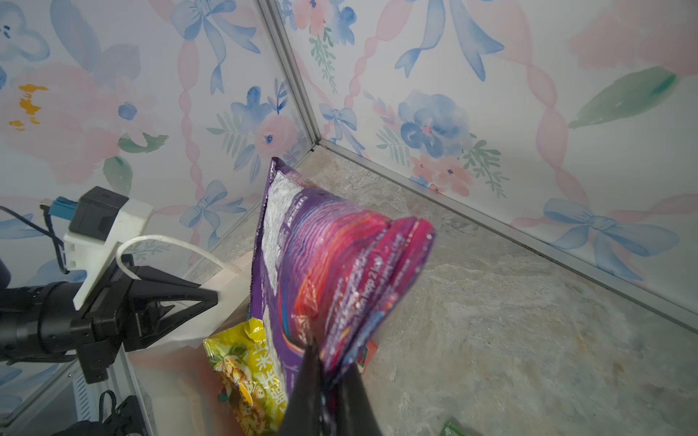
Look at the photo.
In this image, the depth of the surface at 389,406 is roughly three hundred ninety-one millimetres.
The estimated depth of the surface at 487,311 from the camera is four hundred twenty-three millimetres.
The surface at 124,136 is at a depth of four hundred eighty-one millimetres.
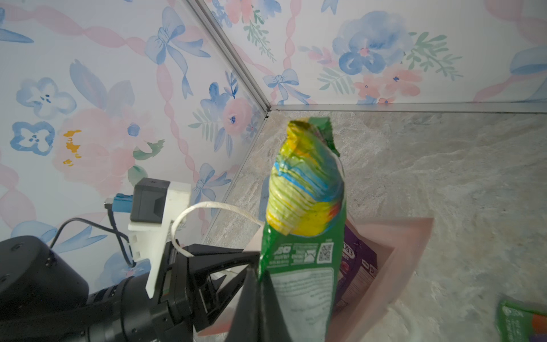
In this image, the depth of the surface at 428,40 is roughly three hundred sixty-seven millimetres.
The estimated depth of the surface at 209,247 from the camera is two hundred thirteen millimetres.
The surface at 264,257 is at a depth of eighty-four millimetres.
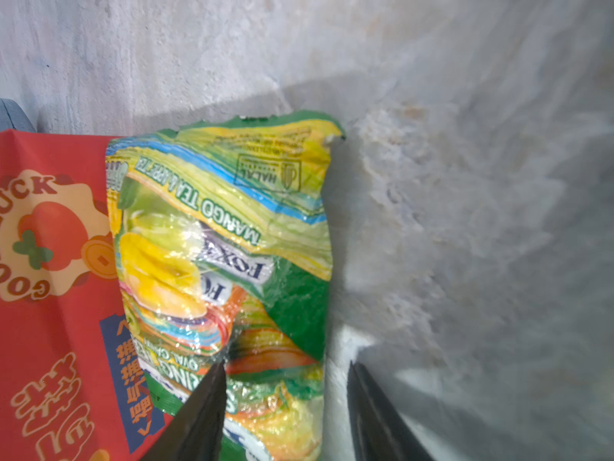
In this image, the depth of the surface at 195,178 is roughly eighty-three millimetres.
The estimated depth of the surface at 82,341 from the camera is one hundred thirty-four millimetres.
The surface at 329,46 is at a depth of seventy-eight millimetres.
